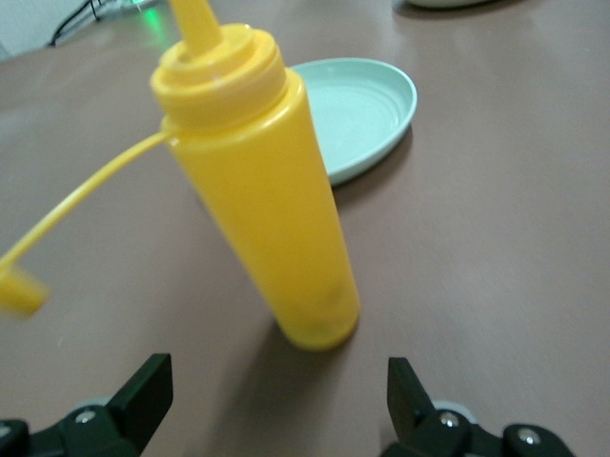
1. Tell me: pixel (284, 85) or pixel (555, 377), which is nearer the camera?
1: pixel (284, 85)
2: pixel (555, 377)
1
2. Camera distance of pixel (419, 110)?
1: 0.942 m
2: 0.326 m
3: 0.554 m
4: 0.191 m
2
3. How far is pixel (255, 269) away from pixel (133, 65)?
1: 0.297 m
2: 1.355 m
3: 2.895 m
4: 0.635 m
4
